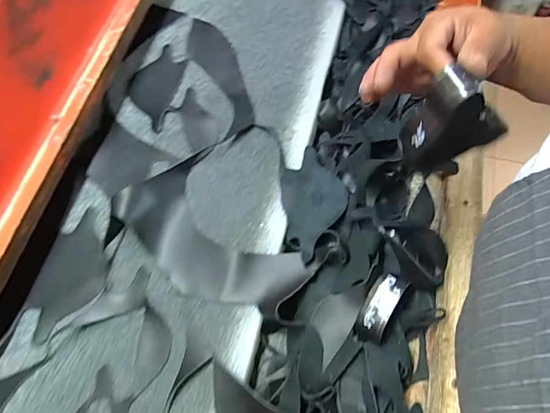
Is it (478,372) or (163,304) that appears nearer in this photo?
(478,372)

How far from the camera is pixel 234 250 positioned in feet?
1.553

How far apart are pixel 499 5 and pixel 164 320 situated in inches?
76.53

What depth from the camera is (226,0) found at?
0.657 meters

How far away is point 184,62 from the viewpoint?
606mm

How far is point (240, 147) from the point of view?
53.5cm

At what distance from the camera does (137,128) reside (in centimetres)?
56.3

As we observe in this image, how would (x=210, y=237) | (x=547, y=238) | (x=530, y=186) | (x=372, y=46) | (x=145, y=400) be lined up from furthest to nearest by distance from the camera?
(x=372, y=46) > (x=210, y=237) > (x=145, y=400) > (x=530, y=186) > (x=547, y=238)

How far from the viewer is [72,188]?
532 mm

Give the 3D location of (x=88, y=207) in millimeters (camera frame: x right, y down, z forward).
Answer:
(-234, 1, 516)

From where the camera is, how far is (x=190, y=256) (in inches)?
18.76

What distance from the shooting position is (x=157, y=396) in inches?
16.45

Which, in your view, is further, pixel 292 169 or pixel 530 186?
pixel 292 169

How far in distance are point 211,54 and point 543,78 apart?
1.486 ft

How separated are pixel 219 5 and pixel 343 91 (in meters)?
0.253

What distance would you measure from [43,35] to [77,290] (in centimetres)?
28.6

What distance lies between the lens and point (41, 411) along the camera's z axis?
42.5 centimetres

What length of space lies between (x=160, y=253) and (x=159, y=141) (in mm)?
166

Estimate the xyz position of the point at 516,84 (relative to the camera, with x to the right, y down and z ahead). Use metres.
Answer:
(0.245, -0.124, 0.377)

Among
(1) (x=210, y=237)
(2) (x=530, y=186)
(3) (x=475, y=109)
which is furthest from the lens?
(1) (x=210, y=237)

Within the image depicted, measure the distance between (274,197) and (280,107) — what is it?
5.61 inches

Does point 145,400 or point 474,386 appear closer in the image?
point 474,386

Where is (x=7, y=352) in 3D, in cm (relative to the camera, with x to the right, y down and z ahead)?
(-29.1, 15.9, 45.6)
